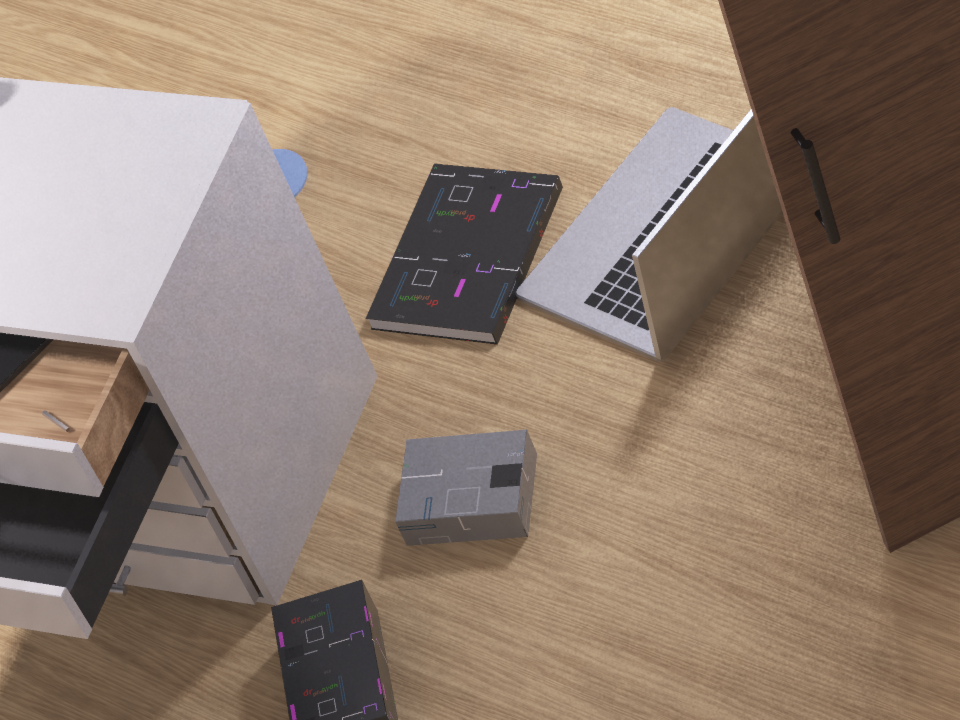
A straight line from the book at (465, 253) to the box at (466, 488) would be 0.36 meters long.
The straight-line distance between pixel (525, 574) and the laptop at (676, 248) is 0.39 meters.
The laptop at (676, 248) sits 3.80 meters from the camera.
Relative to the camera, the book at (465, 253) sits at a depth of 4.05 meters.
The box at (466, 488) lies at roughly 3.80 meters from the camera.
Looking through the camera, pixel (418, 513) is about 3.80 meters away.
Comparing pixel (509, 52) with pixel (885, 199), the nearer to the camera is pixel (885, 199).
